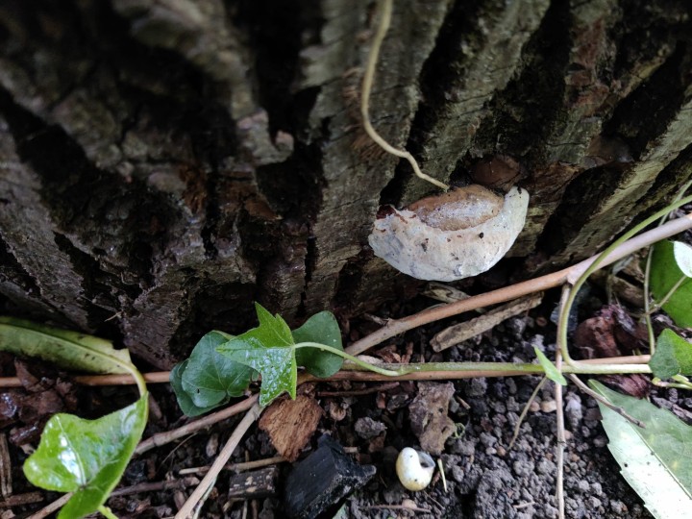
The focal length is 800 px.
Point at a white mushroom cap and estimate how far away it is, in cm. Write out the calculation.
Location: (451, 245)
Edge pixels: (376, 255), (524, 220)
Span in the image = √((524 - 376)² + (255 - 220)²) = 152 px
Actual span ≈ 4.1 cm
Depth = focal length · actual span / span in the image = 800 · 4.1 / 152 = 21.6 cm
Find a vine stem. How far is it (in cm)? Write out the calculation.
Location: (472, 365)
Edge pixels: (296, 348), (648, 371)
Span in the image = √((648 - 296)² + (371 - 348)²) = 353 px
Actual span ≈ 10.7 cm
Depth = focal length · actual span / span in the image = 800 · 10.7 / 353 = 24.2 cm
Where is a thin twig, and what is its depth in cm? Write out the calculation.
Location: (194, 426)
Edge pixels: (135, 451), (258, 397)
Span in the image = √((258 - 135)² + (451 - 397)²) = 134 px
Actual span ≈ 4.0 cm
Depth = focal length · actual span / span in the image = 800 · 4.0 / 134 = 23.9 cm
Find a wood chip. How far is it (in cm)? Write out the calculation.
Location: (483, 322)
Edge pixels: (431, 345), (542, 295)
Span in the image = √((542 - 431)² + (345 - 295)²) = 122 px
Actual span ≈ 4.1 cm
Depth = focal length · actual span / span in the image = 800 · 4.1 / 122 = 26.9 cm
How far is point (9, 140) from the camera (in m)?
0.165
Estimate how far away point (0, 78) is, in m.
0.155
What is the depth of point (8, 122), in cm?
16.3
